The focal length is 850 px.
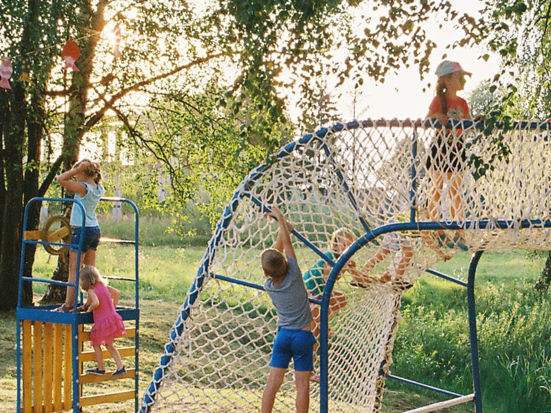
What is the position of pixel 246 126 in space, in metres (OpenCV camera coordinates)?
(-0.18, -0.51, 5.55)

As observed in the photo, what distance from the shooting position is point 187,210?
16155mm

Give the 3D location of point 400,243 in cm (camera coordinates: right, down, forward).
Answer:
(82, 24, 551)

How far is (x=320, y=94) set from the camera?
5.73 m

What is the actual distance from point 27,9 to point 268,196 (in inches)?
241

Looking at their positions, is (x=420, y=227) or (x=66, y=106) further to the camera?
(x=66, y=106)

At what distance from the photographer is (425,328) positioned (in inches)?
527

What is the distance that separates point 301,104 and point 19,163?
8.06m

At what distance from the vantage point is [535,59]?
6.41 meters

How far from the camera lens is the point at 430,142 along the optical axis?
492 cm

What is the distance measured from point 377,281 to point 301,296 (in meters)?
0.69

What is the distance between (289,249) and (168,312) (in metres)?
10.0

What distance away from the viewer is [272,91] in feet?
17.7

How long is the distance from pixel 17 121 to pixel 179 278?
817 cm

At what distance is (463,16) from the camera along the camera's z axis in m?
5.37

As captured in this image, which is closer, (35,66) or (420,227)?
(420,227)

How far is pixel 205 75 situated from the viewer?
1301 cm

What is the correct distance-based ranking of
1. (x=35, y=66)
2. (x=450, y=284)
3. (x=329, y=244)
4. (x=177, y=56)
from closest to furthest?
(x=329, y=244), (x=35, y=66), (x=177, y=56), (x=450, y=284)

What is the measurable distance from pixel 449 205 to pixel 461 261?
25934 millimetres

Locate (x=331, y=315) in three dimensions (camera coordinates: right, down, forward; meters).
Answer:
(0.42, 0.82, 6.34)

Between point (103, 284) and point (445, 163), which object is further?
point (103, 284)

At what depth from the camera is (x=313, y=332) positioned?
18.1ft

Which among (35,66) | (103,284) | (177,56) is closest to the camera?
(103,284)
